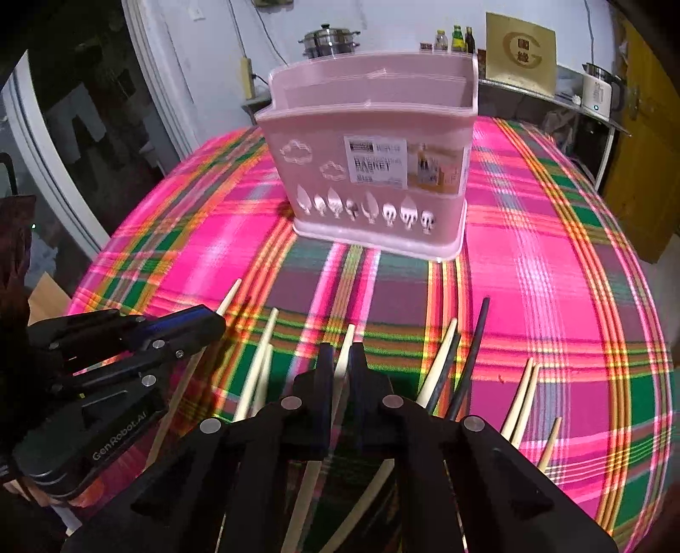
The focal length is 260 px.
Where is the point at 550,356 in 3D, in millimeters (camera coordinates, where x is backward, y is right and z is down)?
(-119, 132, 44)

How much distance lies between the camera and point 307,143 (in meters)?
0.15

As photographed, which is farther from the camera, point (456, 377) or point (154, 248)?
point (154, 248)

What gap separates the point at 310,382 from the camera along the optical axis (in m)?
0.09

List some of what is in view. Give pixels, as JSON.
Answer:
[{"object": "brown box", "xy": [520, 47]}, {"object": "kettle", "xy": [597, 91]}]

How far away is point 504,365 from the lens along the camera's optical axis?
0.410ft

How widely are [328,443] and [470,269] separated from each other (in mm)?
152

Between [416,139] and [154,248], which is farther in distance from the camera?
[154,248]

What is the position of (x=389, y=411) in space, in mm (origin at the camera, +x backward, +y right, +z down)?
(-74, 16, 39)

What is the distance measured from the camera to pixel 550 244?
0.550ft

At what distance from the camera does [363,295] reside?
0.567ft

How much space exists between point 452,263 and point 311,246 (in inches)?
4.37

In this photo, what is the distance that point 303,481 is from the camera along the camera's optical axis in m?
0.11

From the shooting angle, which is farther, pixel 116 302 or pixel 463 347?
pixel 116 302

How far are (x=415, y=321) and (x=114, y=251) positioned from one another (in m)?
0.44

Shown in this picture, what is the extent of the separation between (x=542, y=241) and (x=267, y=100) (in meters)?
1.26

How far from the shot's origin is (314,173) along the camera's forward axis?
170 mm

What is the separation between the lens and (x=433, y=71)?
141 mm
